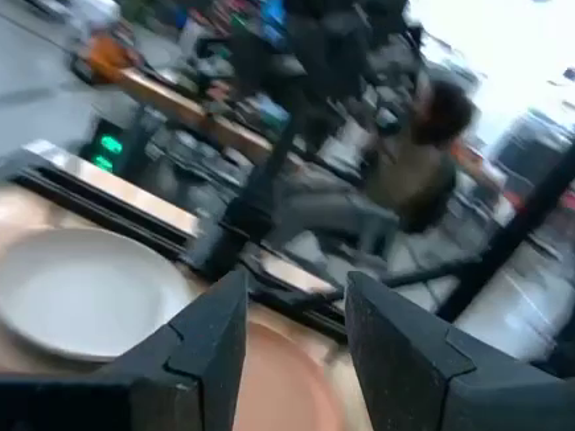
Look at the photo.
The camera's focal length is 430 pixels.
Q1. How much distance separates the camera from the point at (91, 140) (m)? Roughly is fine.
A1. 2.16 m

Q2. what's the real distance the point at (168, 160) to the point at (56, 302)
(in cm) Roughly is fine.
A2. 266 cm

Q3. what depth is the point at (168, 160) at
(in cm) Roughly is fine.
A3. 294 cm

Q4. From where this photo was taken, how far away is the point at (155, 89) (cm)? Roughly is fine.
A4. 162 cm

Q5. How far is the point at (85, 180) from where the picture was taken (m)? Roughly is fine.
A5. 0.74 m

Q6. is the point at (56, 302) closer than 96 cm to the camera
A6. yes

